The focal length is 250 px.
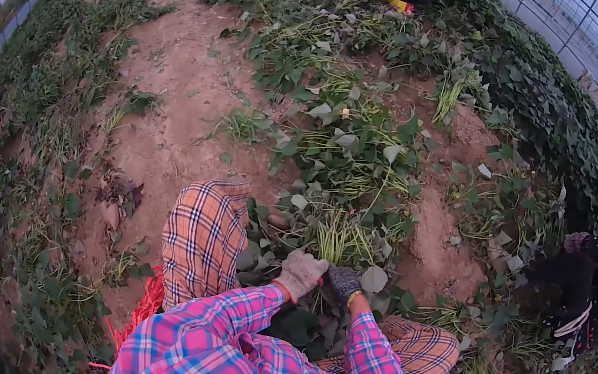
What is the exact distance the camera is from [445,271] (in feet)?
2.364

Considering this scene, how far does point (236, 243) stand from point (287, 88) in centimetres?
76.5

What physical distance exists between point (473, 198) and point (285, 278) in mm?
624

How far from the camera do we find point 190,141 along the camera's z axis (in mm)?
932

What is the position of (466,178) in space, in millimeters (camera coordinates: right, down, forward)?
(578, -26, 736)

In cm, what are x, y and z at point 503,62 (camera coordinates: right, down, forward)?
(119.8, -74.3, 99.1)

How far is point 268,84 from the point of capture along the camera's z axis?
1040 mm

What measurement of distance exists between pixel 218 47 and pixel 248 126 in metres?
0.735

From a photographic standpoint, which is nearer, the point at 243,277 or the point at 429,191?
the point at 243,277

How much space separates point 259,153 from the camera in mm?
987

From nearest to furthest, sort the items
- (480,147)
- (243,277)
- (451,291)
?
(243,277)
(451,291)
(480,147)

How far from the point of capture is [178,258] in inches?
14.40

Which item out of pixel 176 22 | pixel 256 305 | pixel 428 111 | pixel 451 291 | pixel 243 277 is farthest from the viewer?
pixel 176 22

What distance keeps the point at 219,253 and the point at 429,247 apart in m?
0.669

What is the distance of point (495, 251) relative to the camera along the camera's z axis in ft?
2.557

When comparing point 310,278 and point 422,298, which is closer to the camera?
point 310,278

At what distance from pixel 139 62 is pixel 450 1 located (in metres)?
3.004

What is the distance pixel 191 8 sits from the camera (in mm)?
1403

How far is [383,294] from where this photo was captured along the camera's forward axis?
0.726 metres

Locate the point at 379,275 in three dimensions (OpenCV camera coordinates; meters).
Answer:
(0.171, 0.196, 0.508)

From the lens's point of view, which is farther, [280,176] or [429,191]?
[280,176]

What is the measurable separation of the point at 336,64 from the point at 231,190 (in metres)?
0.784

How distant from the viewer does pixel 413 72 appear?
1.032 m
